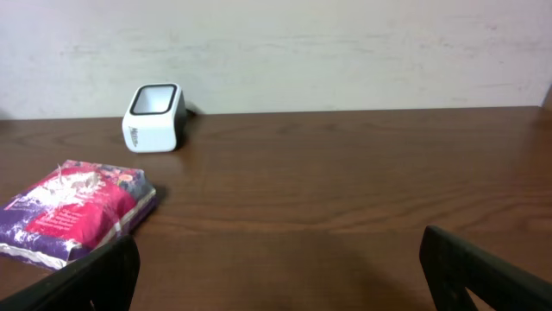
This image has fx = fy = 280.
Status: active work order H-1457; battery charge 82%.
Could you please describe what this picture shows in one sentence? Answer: A pink and purple plastic package and a small white boxy object rest on a dark brown wooden surface against a pale wall, with two black gripper fingers visible at the lower edges.
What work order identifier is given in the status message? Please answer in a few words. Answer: Work order H-1457
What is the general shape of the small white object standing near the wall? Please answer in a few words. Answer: Boxy with rounded edges
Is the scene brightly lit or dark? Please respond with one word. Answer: Bright
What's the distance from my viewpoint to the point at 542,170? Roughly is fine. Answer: About 404 mm from the camera.
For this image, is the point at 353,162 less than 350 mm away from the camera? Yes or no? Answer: No.
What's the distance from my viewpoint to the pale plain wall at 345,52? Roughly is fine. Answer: That's 538 mm.
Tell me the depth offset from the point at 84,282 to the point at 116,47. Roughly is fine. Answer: Close to 473 mm.
